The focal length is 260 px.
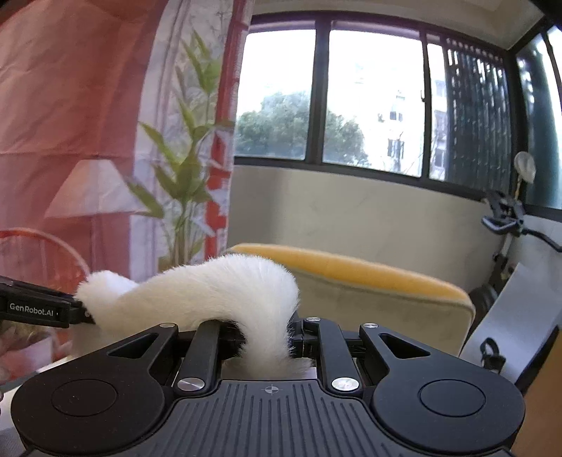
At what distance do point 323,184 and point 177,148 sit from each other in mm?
1046

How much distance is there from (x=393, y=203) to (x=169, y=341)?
1550mm

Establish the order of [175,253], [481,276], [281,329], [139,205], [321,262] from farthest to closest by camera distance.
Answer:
1. [481,276]
2. [175,253]
3. [139,205]
4. [321,262]
5. [281,329]

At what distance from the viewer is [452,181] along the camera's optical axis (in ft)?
4.498

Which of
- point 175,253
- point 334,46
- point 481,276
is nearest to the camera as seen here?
point 175,253

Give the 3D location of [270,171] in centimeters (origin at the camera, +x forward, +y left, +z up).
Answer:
(161.7, -0.5, 46.7)

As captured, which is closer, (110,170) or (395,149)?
(110,170)

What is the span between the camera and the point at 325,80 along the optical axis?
1.496 m

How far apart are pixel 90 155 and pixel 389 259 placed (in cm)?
153.1

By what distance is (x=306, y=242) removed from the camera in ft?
5.314

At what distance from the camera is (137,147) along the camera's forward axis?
54.0 centimetres

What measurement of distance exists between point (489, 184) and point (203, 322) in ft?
6.517

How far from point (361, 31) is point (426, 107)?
0.730 metres

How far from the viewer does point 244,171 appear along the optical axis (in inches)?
65.98

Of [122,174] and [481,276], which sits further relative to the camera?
[481,276]

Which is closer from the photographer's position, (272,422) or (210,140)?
(272,422)

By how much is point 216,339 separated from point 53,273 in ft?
1.797

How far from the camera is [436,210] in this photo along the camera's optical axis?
1.318 metres

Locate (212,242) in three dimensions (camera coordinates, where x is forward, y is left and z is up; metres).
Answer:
(0.867, 0.192, 0.008)

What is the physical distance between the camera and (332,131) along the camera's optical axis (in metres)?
1.570

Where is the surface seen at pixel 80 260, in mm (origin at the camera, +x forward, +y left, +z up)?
(468, 417, -34)

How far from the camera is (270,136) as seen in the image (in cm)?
172.0

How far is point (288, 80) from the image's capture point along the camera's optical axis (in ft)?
5.216
